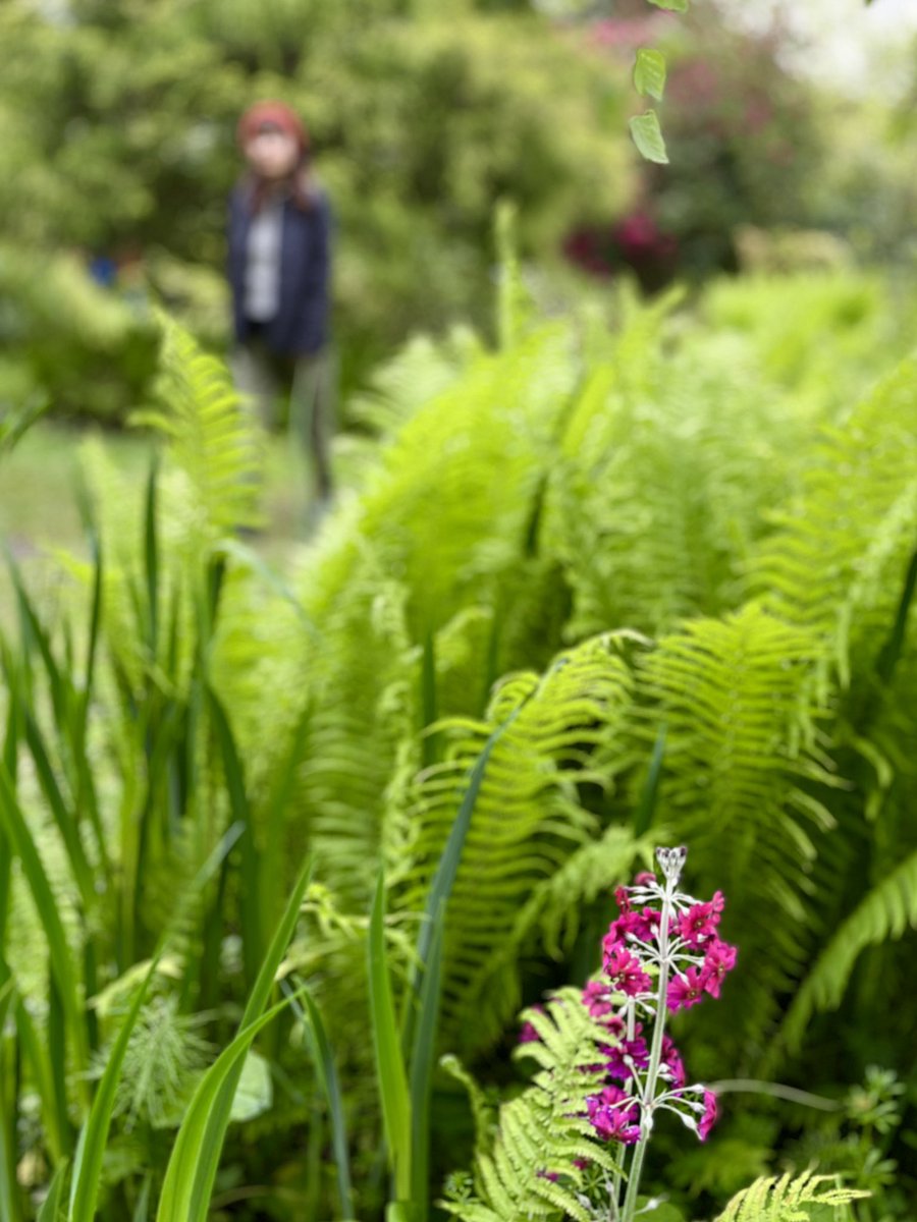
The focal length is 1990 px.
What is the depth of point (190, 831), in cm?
211.9
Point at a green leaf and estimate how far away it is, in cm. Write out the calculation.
Position in the image: (387, 1052)
Opposite edges: (380, 874), (405, 1199)
Size in pixels = √((405 − 380)² + (1199 − 874)²) = 326 px
Physical size ≈ 27.2 cm
Depth = focal length × physical size / size in pixels = 1990 × 27.2 / 326 = 166.0 cm
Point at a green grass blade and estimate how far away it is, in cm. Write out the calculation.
Position in the image: (447, 872)
Opposite edges: (403, 1045), (514, 710)
Size in pixels = √((514 − 403)² + (1045 − 710)²) = 353 px
Physical size ≈ 30.6 cm
Depth = focal length × physical size / size in pixels = 1990 × 30.6 / 353 = 172.5 cm
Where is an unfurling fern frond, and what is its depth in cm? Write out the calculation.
Position in the image: (746, 787)
Opposite edges: (727, 618), (757, 1047)
Size in pixels = √((757 − 727)² + (1047 − 618)²) = 430 px
Physical size ≈ 44.8 cm
Depth = focal length × physical size / size in pixels = 1990 × 44.8 / 430 = 207.3 cm
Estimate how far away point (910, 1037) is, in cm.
220.4
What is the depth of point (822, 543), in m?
2.133
